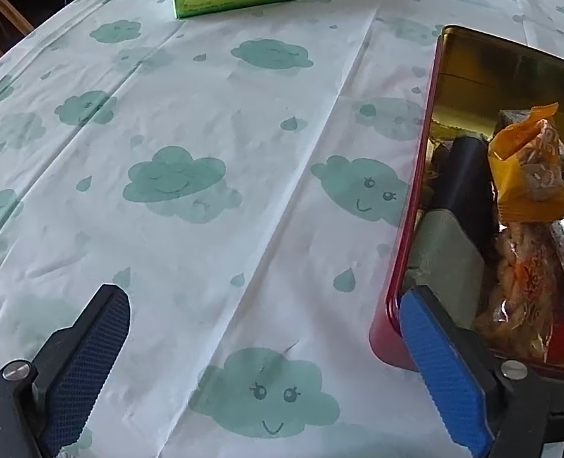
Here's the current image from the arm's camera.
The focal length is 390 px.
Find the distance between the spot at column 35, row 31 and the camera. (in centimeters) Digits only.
38.0
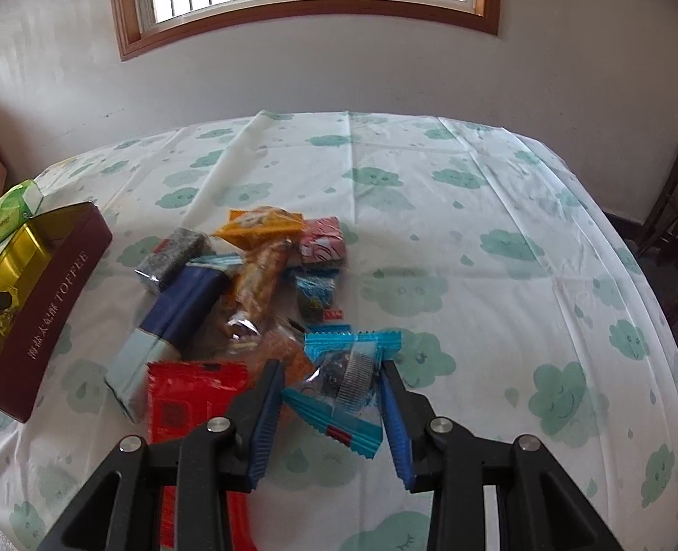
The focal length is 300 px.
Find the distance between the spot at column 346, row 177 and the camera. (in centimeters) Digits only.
33.0
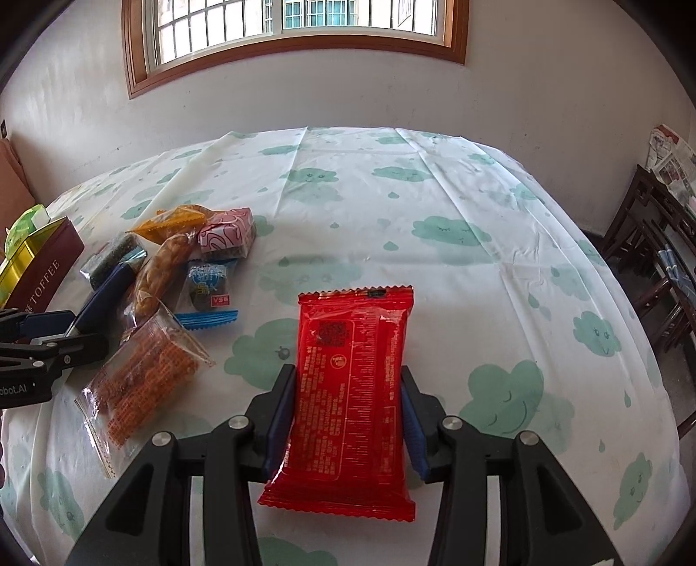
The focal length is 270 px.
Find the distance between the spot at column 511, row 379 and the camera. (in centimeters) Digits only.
12.5
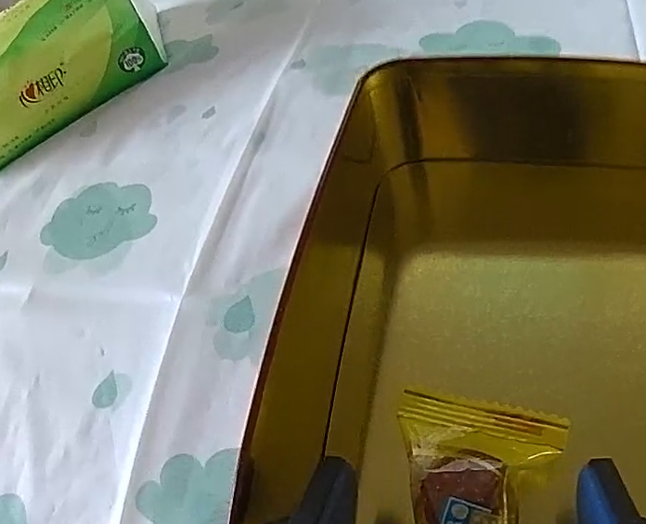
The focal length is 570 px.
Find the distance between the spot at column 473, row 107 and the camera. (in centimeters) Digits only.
18.0
